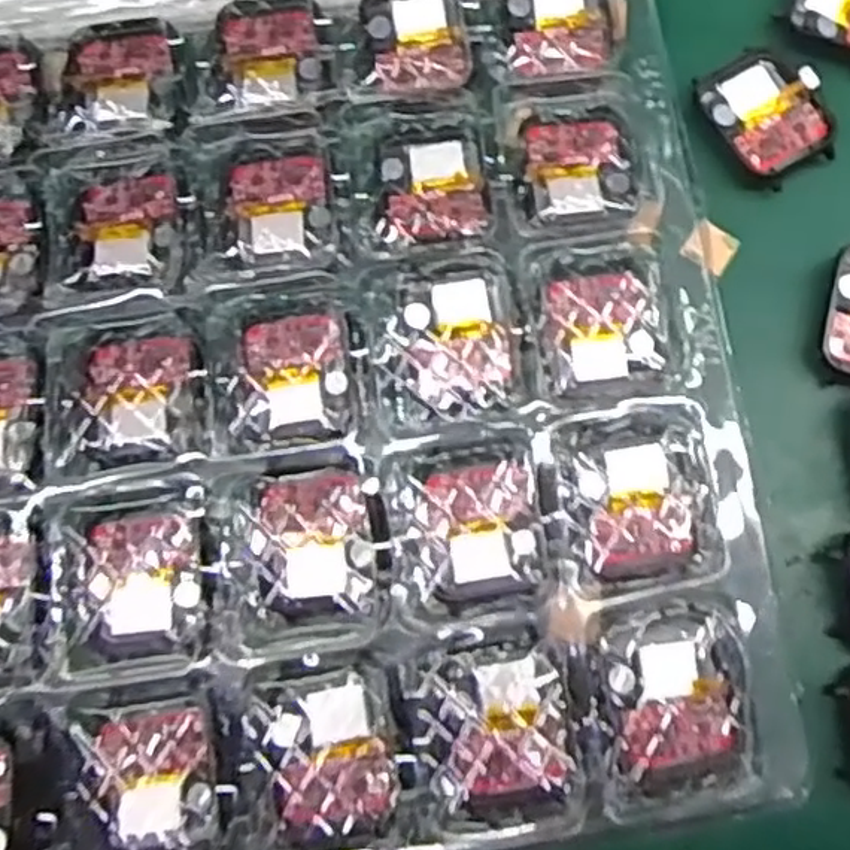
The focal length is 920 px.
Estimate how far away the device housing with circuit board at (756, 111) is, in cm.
31.0
